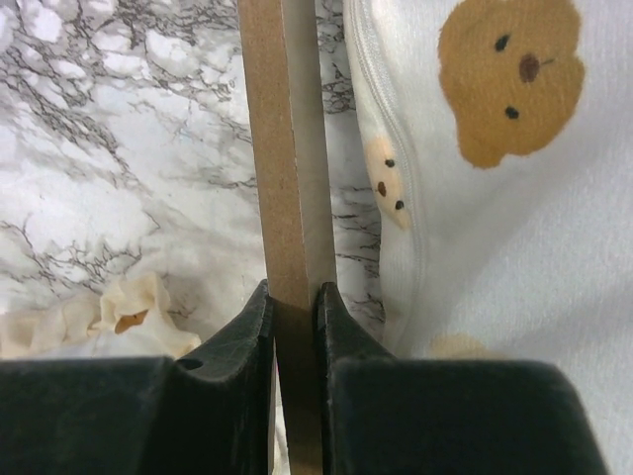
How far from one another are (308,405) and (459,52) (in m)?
0.163

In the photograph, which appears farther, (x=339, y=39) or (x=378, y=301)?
(x=378, y=301)

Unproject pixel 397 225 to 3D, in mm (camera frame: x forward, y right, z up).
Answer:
(216, 43, 8)

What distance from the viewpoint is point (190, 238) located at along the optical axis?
27.8 cm

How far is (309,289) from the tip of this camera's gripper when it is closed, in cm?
2.7

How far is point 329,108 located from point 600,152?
0.494 ft

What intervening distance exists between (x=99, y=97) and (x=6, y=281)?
166 mm

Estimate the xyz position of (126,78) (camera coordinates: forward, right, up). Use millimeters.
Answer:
(261, -132, 110)

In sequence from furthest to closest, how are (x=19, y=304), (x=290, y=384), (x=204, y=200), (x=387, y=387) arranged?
(x=19, y=304)
(x=204, y=200)
(x=290, y=384)
(x=387, y=387)

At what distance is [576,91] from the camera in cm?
16.0

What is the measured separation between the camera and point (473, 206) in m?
0.190

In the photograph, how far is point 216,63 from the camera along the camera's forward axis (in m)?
0.252

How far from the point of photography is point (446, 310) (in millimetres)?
198

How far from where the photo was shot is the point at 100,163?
0.901ft

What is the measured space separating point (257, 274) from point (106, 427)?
0.249m

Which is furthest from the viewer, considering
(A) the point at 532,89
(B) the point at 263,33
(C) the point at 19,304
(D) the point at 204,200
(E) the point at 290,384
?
(C) the point at 19,304

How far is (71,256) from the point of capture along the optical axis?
29.2cm

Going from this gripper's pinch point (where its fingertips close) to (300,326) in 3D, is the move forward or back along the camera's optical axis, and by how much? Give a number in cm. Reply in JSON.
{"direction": "back", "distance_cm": 2.4}

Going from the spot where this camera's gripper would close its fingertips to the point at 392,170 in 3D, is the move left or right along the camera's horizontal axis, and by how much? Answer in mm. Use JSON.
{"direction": "right", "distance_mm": 44}

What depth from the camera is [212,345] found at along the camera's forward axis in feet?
0.283

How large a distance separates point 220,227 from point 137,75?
0.116 meters

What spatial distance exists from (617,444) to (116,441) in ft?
0.715

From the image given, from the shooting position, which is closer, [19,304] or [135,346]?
[135,346]

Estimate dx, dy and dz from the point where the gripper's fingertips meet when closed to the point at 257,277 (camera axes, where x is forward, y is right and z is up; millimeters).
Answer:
(128, -38, -7)

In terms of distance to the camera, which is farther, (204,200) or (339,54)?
(204,200)

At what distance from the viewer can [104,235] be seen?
285mm

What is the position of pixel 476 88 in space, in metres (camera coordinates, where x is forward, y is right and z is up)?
(0.176, 0.072, 0.070)
